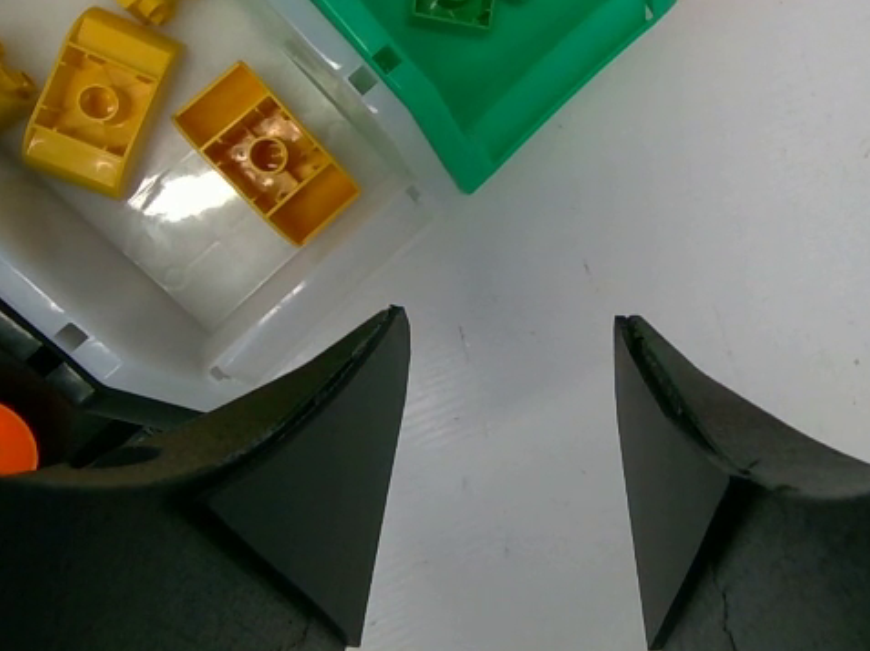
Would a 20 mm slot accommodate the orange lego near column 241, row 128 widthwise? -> no
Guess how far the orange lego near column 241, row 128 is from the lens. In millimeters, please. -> It's 243 mm away.
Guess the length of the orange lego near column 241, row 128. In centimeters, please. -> Best guess, 6.4 cm.
